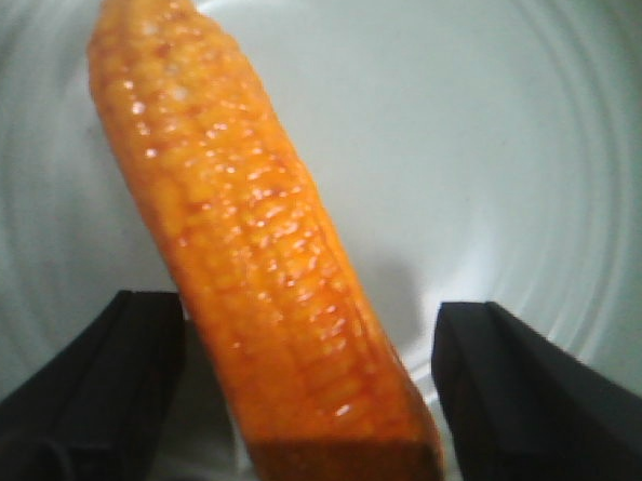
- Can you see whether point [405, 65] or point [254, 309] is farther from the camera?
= point [405, 65]
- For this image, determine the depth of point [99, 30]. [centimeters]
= 10.3
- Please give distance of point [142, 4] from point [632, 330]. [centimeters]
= 14.1
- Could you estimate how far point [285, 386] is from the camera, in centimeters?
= 9.6
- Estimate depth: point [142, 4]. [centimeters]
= 10.1
